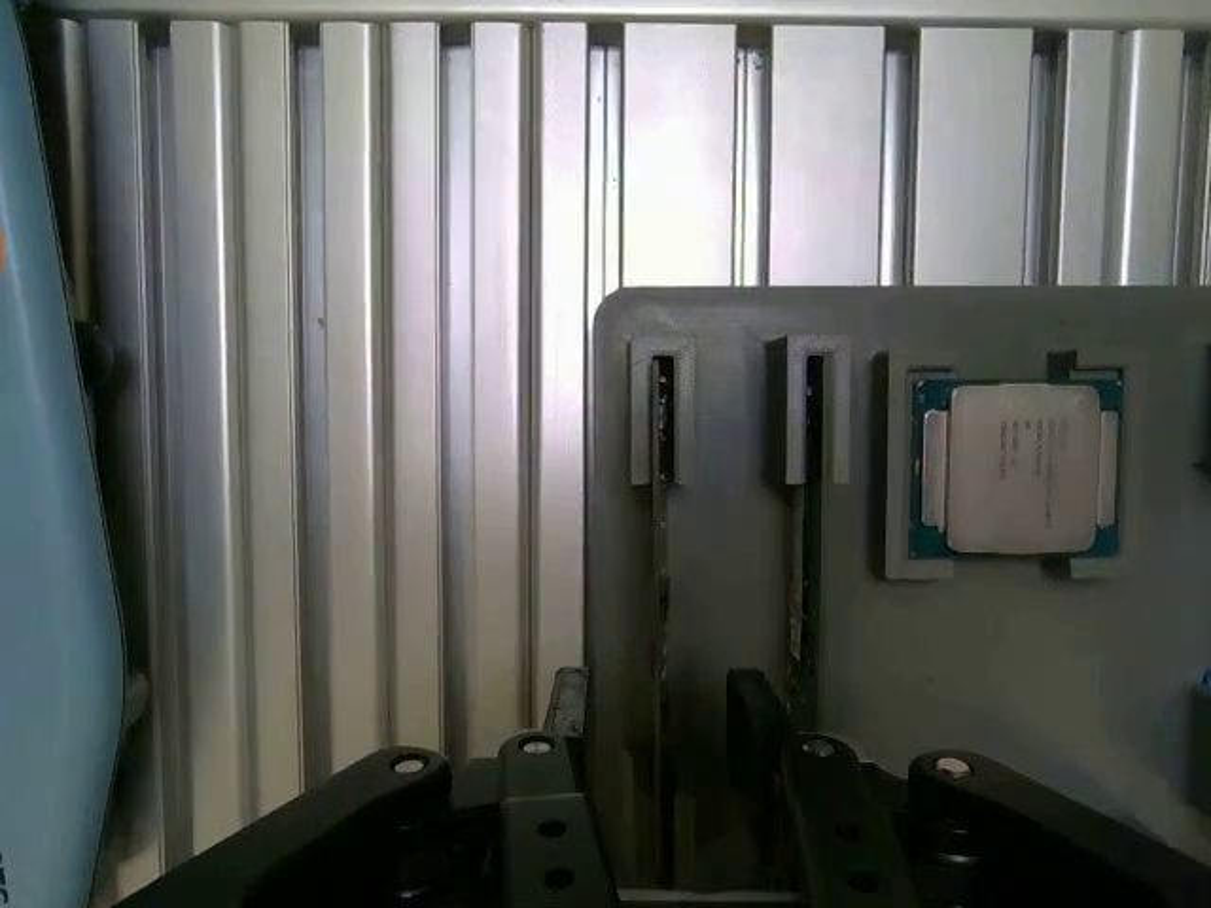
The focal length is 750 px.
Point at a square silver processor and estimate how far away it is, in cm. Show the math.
Pixel: (1024, 453)
Endpoints: (1023, 384), (1023, 553)
Span in pixels = 553 - 384 = 169 px
True span ≈ 4.2 cm
Distance from the camera = focal length · true span / span in pixels = 750 · 4.2 / 169 = 18.6 cm
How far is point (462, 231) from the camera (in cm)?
20.2
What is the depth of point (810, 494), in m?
0.178
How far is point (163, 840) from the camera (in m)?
0.209
